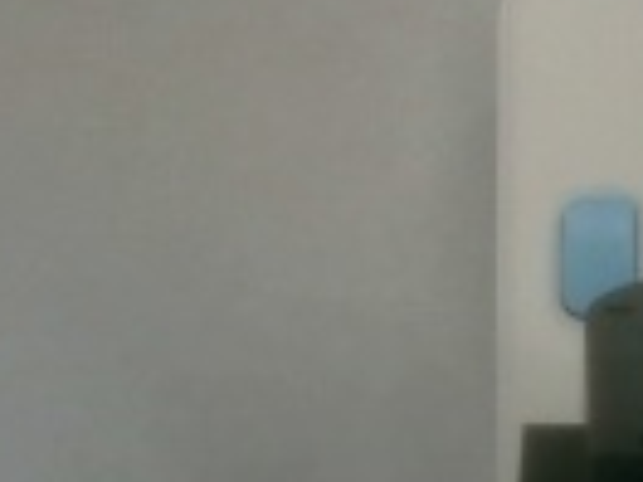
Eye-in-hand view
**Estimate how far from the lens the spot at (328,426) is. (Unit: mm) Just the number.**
196

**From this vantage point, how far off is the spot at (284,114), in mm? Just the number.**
208

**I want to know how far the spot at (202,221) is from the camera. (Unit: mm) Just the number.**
211

